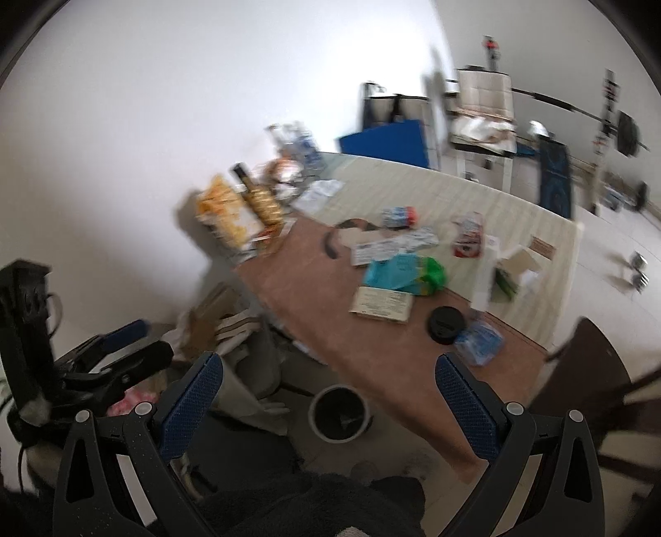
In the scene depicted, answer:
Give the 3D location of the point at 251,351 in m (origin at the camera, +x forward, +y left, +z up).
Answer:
(1.021, 0.325, -0.297)

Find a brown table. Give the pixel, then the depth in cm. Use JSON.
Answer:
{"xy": [306, 289], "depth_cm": 70.2}

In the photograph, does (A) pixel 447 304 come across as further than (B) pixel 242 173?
No

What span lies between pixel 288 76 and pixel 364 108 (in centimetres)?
50.7

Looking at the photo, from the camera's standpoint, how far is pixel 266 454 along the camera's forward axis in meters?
0.918

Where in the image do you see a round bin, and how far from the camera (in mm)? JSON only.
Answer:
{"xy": [339, 415], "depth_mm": 1056}

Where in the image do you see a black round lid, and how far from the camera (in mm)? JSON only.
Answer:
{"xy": [446, 324], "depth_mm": 497}

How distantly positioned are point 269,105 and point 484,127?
1304mm

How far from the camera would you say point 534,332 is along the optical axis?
408mm

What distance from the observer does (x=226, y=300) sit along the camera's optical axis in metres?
1.156

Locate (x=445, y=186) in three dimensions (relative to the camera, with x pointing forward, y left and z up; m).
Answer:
(0.717, -0.378, 0.306)

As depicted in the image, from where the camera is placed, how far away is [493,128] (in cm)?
114.6

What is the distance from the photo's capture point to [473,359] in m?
0.424

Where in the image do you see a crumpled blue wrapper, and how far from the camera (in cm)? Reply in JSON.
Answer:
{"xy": [481, 343], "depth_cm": 42.0}

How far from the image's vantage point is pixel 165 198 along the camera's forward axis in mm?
796

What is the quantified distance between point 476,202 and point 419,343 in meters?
0.458

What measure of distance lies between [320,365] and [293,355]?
0.191 metres

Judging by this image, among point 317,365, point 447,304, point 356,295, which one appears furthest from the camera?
point 317,365

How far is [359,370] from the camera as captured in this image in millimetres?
526

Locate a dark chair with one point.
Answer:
[595,364]

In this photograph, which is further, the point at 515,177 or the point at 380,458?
the point at 515,177

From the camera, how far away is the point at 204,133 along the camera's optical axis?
0.778 m

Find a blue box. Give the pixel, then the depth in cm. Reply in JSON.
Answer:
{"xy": [384, 141], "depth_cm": 114.5}
